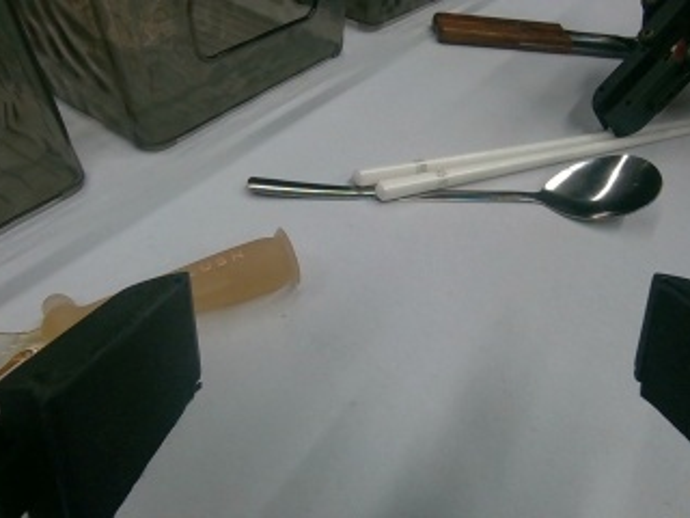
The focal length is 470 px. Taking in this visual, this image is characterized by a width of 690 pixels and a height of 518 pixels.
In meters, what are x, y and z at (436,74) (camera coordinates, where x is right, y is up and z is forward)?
(0.058, 0.117, 0.292)

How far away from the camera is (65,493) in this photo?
0.193ft

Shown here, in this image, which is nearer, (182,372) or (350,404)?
(182,372)

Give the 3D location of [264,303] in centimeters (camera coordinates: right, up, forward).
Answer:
(-2.9, -1.6, 17.0)

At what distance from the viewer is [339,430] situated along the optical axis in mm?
142

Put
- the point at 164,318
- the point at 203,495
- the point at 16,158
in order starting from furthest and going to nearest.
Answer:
1. the point at 16,158
2. the point at 203,495
3. the point at 164,318

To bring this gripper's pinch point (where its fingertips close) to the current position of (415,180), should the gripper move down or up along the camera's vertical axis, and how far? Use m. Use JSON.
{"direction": "up", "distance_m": 0.043}

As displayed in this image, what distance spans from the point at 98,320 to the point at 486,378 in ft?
0.41

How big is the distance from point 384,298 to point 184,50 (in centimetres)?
13.7

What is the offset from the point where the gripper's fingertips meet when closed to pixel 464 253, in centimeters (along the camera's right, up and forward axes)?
(3.4, 1.0, 8.1)

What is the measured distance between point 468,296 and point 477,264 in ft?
0.06

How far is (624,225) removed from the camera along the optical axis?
0.21m

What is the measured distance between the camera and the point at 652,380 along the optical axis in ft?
0.25

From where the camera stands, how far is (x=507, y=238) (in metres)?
0.20

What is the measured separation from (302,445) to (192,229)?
98 millimetres

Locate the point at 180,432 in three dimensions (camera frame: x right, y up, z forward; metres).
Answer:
(-0.048, -0.051, 0.139)

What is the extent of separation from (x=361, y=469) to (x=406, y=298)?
0.06m

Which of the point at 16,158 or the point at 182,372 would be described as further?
the point at 16,158

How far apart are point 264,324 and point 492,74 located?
0.23 m

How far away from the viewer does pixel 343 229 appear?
7.76 inches

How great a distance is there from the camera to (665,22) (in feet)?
0.76

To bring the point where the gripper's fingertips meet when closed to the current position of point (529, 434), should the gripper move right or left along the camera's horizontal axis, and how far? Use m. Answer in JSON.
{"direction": "right", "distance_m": 0.042}

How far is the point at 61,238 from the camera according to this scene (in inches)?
7.25

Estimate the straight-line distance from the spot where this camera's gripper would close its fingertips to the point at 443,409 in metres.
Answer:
0.06

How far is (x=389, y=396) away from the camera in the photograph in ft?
0.49

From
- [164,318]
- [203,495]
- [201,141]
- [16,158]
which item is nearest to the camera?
[164,318]

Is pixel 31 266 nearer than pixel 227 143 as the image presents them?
Yes
